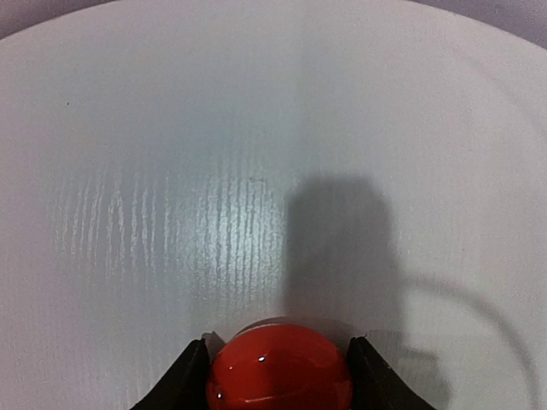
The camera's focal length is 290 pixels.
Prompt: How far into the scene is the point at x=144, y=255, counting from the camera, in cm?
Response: 10.4 centimetres from the camera.

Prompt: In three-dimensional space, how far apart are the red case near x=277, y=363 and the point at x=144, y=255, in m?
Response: The distance is about 0.064 metres.

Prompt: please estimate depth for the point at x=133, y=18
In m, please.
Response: I'd estimate 0.117 metres.

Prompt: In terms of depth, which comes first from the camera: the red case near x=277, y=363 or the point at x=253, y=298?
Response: Should be the red case near x=277, y=363.

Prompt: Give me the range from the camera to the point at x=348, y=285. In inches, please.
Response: Estimated at 3.9 inches.

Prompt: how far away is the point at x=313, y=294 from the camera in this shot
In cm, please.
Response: Looks like 10.0 centimetres.

